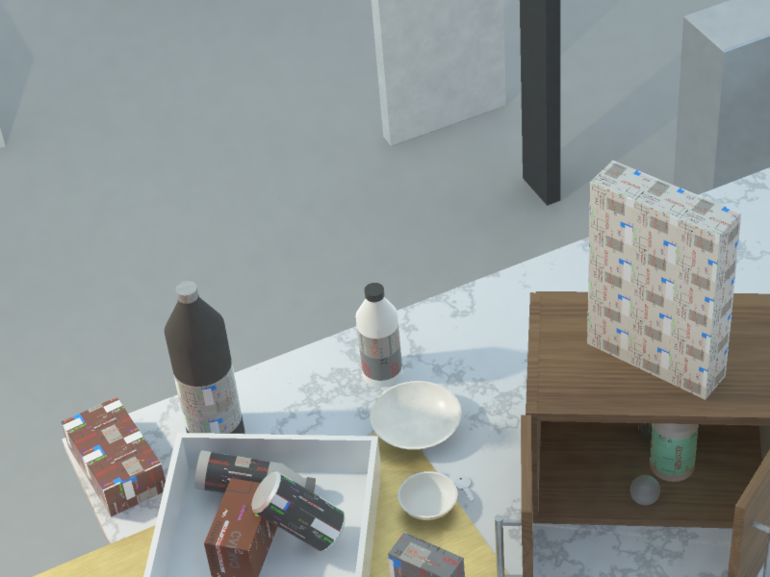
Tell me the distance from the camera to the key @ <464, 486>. The depth is 2.48 m.
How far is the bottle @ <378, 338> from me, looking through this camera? Approximately 2.57 m.
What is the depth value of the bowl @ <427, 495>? Depth: 2.47 m.
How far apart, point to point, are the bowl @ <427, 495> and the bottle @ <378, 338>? That's roughly 0.26 m.
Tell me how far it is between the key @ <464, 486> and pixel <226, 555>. 0.37 m or so.
